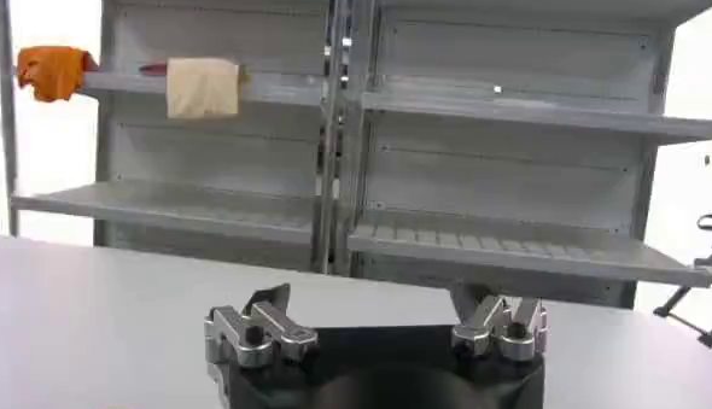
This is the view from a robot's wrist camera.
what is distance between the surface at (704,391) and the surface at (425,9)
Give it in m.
About 1.253 m apart.
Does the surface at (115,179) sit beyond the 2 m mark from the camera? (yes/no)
no
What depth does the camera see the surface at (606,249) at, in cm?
About 110.7 cm.
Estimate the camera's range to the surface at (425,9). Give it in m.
Approximately 1.314 m.
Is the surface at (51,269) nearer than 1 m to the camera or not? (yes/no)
yes
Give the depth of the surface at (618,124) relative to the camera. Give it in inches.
About 37.3 in from the camera.
